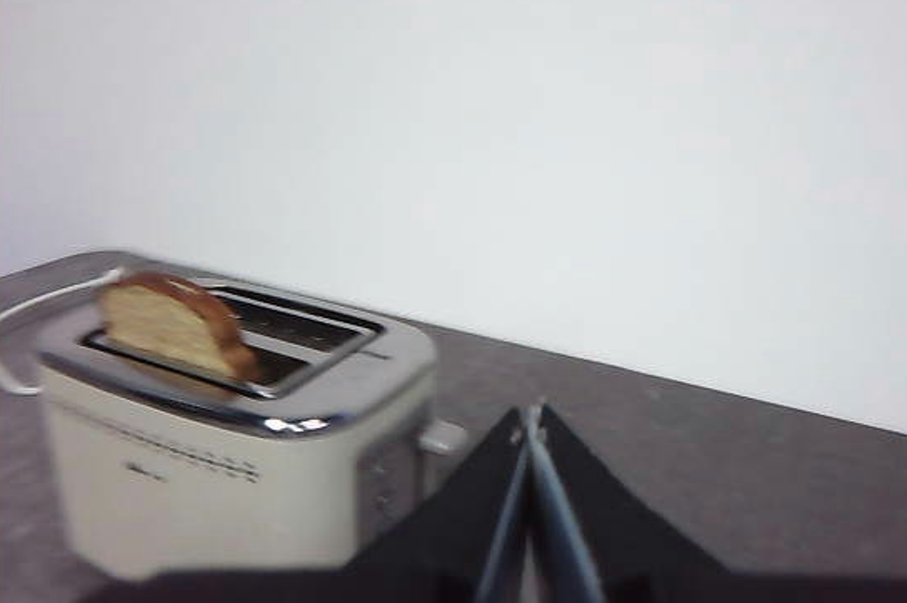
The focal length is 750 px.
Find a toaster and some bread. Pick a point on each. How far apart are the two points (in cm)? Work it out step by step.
Toaster: at (189, 467), depth ≈ 43.8 cm
Bread: at (159, 315), depth ≈ 46.0 cm
Difference in the image plane ≈ 9.1 cm
Depth difference = 46.0 − 43.8 = 2.2 cm
Straight-line distance = √(difference in the image plane² + depth difference²) = √(9.1² + 2.2²) = 9.4 cm
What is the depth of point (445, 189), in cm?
87.7
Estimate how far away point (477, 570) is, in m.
0.081
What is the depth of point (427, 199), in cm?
89.0
